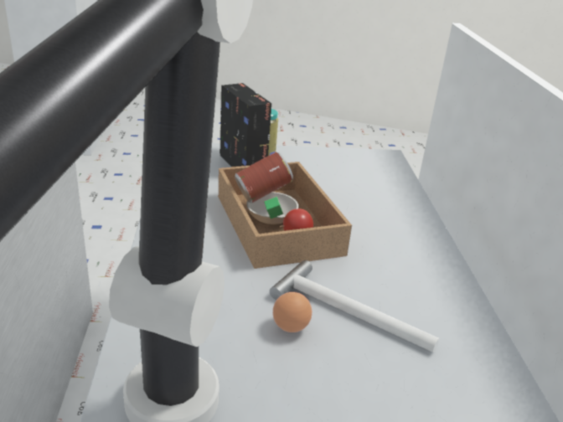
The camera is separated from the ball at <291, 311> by 93.8 cm.
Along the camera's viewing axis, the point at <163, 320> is 68.1 cm out.
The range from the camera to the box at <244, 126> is 139.2 cm.
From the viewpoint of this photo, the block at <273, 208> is 120.4 cm away.
